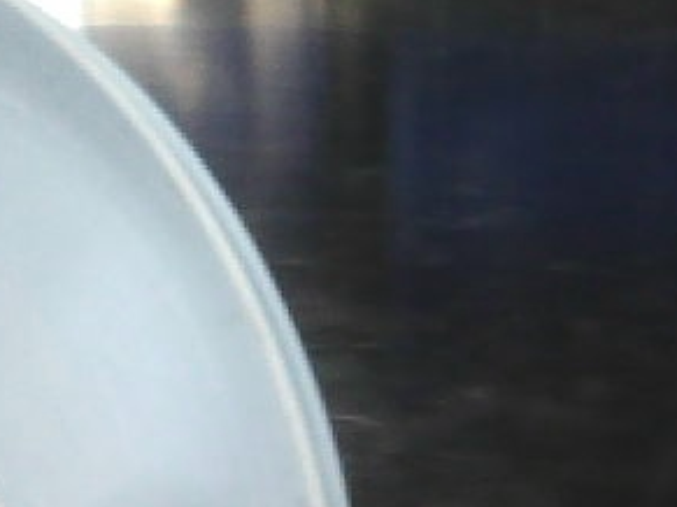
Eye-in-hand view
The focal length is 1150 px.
Distance (the spot at pixel (510, 496), the dark tabletop seen at (573, 184)) = 0.142 meters
far object the dark tabletop seen at (573, 184) vs the spot at pixel (17, 329) = The dark tabletop seen at (573, 184)
closest to lens, the spot at pixel (510, 496) or the spot at pixel (56, 29) = The spot at pixel (56, 29)
the spot at pixel (529, 170) depth (from camera) = 0.449 meters
the spot at pixel (380, 238) distance from the spot at pixel (438, 250) = 0.022 meters
more distant: the spot at pixel (196, 375) or the spot at pixel (438, 250) = The spot at pixel (438, 250)
the spot at pixel (380, 238) z-depth = 0.430 meters
line length the spot at pixel (56, 29) to the spot at pixel (196, 375) = 0.044 meters
